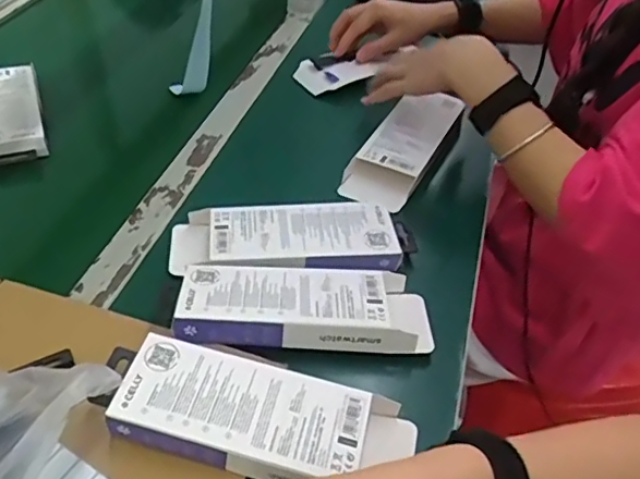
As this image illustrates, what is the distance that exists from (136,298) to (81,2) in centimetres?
82.0

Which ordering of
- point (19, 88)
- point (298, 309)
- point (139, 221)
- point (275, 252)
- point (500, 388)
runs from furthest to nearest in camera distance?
point (500, 388) > point (19, 88) > point (139, 221) > point (275, 252) > point (298, 309)

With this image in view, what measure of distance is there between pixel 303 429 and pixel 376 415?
2.51 inches

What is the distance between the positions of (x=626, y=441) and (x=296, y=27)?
761mm

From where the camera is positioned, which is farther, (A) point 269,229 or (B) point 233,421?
(A) point 269,229

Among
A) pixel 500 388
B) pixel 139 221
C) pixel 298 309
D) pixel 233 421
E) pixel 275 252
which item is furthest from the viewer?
pixel 500 388

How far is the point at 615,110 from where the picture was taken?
60.8 cm

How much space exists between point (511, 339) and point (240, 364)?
1.493 feet

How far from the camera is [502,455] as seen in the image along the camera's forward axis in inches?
12.26

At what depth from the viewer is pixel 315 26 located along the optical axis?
0.92 m

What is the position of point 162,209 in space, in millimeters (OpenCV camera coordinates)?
(-160, -31, 608)

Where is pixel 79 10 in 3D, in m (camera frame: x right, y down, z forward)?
(-0.452, -0.430, 1.111)

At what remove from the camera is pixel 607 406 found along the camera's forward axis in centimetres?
87.9

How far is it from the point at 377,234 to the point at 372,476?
1.000 feet

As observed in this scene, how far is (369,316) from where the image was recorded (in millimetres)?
485

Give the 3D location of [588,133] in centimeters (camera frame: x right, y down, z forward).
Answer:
(29.2, -11.6, 67.3)

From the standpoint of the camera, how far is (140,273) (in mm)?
544

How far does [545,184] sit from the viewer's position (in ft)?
1.90

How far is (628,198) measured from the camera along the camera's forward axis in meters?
0.52

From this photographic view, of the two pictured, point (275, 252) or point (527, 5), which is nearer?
point (275, 252)

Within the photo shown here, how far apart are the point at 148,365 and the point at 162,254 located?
0.16 m

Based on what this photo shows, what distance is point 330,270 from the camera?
1.719 ft

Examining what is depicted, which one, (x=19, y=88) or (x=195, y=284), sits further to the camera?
(x=19, y=88)
